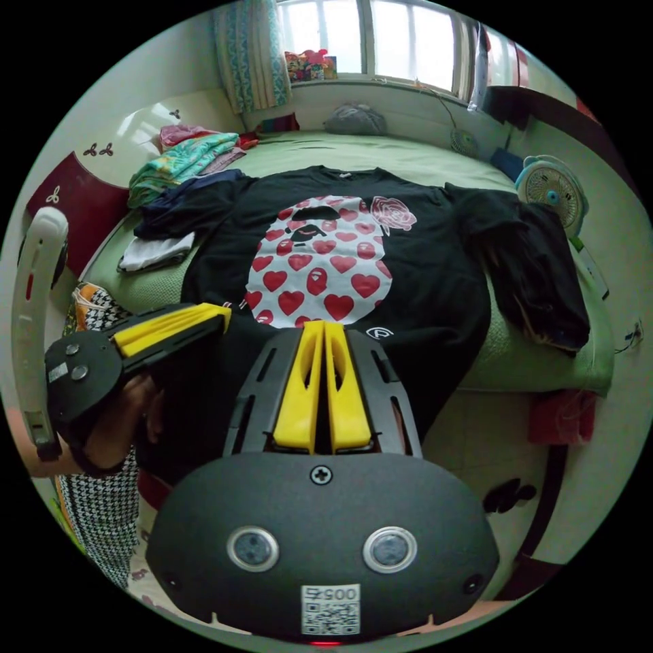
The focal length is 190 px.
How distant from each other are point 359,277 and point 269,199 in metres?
0.306

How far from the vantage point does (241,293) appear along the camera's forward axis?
0.267 metres

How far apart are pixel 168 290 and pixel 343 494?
0.422 meters

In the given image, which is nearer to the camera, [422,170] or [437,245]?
[437,245]

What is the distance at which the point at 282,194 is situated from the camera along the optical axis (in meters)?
0.366

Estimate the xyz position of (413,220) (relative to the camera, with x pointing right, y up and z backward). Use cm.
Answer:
(16.1, 21.1, -30.5)

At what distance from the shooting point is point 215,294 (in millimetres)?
272

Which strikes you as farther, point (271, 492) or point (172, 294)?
point (172, 294)

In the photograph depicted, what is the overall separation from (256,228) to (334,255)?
0.182m

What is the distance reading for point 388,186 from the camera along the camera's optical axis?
1.228 ft

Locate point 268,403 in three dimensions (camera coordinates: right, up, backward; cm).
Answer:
(-2.4, -2.8, -6.9)

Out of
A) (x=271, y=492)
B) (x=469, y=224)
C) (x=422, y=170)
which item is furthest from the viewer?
(x=422, y=170)

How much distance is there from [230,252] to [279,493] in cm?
36.0

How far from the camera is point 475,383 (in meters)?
0.242

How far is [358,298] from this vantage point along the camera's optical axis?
9.40 inches

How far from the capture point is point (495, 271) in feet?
0.760

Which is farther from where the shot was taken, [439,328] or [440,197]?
[440,197]

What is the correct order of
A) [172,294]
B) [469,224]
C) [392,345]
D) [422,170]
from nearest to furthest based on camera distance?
[392,345] → [469,224] → [172,294] → [422,170]

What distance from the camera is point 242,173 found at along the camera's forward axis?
1.424ft

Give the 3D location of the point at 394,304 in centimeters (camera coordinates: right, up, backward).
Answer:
(8.5, 3.5, -23.3)

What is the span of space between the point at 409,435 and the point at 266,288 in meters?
0.255

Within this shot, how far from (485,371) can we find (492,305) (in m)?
0.100

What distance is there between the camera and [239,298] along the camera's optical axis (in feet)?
0.870
